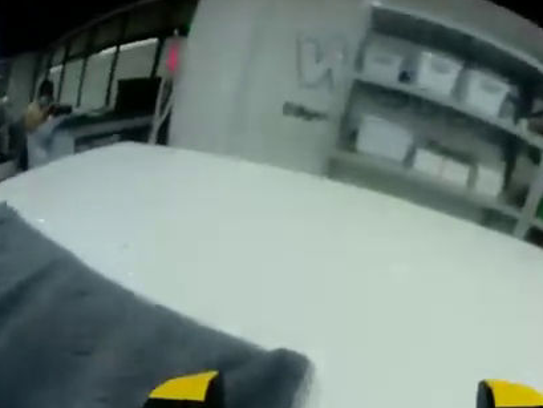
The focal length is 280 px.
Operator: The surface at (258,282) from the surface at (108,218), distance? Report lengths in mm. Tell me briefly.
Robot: 276 mm
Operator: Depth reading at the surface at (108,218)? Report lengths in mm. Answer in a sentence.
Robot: It's about 393 mm away.
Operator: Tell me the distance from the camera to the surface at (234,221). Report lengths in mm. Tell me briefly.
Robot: 436 mm.
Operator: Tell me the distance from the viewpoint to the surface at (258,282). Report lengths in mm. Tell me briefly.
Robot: Approximately 292 mm.
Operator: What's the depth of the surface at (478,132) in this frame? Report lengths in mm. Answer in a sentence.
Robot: The camera is 1873 mm from the surface at (478,132).
